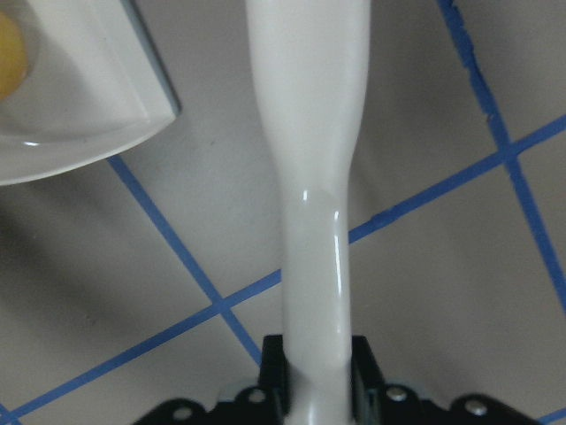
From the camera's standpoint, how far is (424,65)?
0.27 m

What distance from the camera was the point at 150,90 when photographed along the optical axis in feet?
0.90

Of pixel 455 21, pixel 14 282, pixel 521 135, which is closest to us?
pixel 455 21

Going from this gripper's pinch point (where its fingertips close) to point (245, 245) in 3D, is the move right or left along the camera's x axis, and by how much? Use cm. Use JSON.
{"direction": "left", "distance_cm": 4.4}

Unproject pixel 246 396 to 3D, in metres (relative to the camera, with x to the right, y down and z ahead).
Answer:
(-0.012, 0.051, 0.113)

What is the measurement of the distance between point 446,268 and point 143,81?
0.845 ft

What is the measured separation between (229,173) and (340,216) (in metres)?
0.18

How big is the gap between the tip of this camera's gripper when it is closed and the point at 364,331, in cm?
18.8

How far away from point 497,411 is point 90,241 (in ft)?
0.97

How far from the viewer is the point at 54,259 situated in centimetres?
31.9

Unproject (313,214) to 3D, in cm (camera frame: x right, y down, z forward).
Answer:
(0.8, 0.2, 12.9)

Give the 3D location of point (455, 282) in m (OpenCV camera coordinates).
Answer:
(0.130, 0.056, 0.318)

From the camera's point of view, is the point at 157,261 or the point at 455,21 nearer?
the point at 455,21

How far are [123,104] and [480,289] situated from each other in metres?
0.30

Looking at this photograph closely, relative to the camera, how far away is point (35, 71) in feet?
0.89

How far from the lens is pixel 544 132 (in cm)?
27.7

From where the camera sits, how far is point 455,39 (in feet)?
0.85

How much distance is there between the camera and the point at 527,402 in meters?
0.36

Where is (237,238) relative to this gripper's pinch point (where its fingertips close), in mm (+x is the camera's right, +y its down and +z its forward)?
(-49, -38, 151)

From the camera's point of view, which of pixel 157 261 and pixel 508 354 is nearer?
pixel 157 261

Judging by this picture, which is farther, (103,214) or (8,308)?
(8,308)

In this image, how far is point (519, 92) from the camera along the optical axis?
269 millimetres

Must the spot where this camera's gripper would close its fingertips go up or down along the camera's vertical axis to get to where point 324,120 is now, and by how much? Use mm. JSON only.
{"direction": "up", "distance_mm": 88}

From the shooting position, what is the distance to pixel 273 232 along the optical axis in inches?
12.12

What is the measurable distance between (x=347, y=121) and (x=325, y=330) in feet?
0.22

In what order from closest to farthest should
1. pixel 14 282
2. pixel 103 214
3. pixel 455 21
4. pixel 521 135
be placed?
1. pixel 455 21
2. pixel 521 135
3. pixel 103 214
4. pixel 14 282

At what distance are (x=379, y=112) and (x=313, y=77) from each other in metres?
0.16
